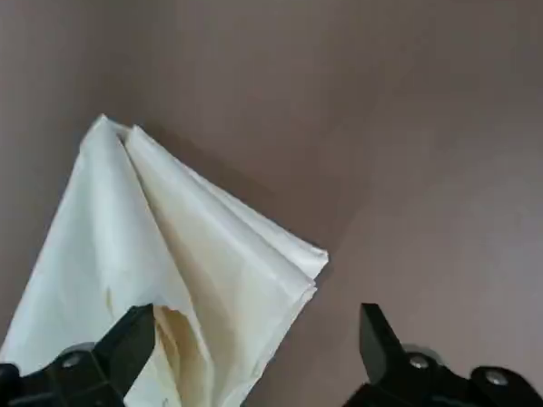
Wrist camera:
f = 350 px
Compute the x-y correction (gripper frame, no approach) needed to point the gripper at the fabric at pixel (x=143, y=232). Left: 6.6 centimetres; up: 2.5 centimetres.
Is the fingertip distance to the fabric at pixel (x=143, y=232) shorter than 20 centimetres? Yep.
